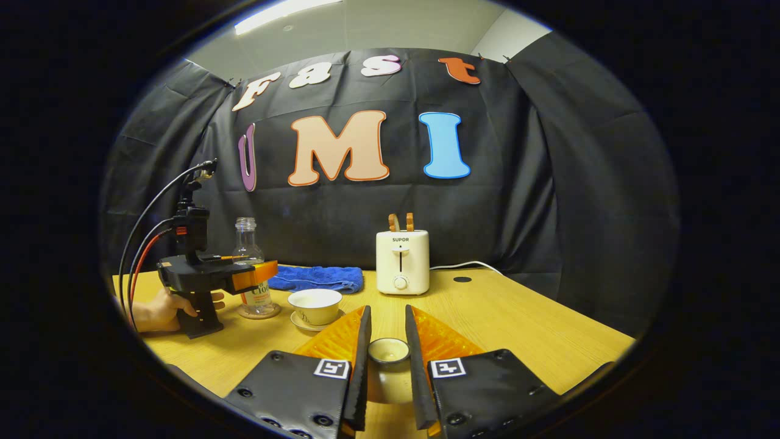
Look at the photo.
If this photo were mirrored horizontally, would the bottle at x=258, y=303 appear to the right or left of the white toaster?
right

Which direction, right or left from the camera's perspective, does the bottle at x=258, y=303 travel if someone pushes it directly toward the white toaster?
right

